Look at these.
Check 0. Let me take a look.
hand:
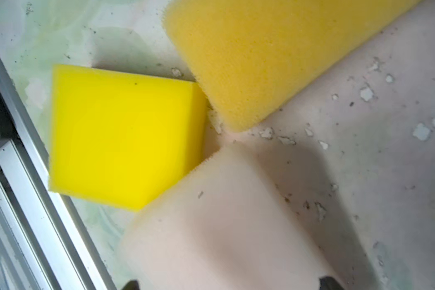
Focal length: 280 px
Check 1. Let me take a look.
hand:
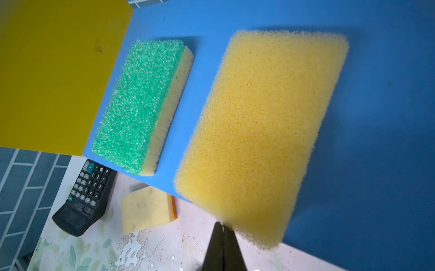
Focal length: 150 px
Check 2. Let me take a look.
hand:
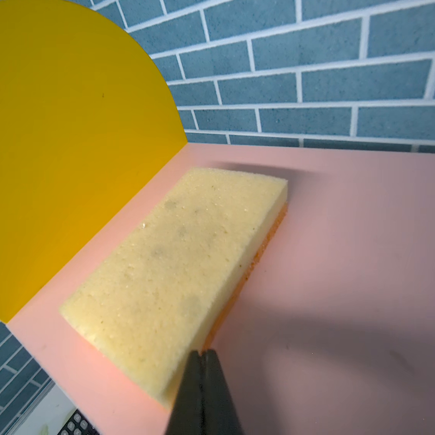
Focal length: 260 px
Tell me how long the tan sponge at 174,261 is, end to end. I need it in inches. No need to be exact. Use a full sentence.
In the real world, the longest dimension of the tan sponge at 174,261 is about 5 in.

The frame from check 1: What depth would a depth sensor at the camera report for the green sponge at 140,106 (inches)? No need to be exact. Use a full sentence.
The distance from the camera to the green sponge at 140,106 is 5 in.

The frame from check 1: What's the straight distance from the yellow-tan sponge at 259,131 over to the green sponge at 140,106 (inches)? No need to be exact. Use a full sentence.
A straight line from the yellow-tan sponge at 259,131 to the green sponge at 140,106 would be 4 in long.

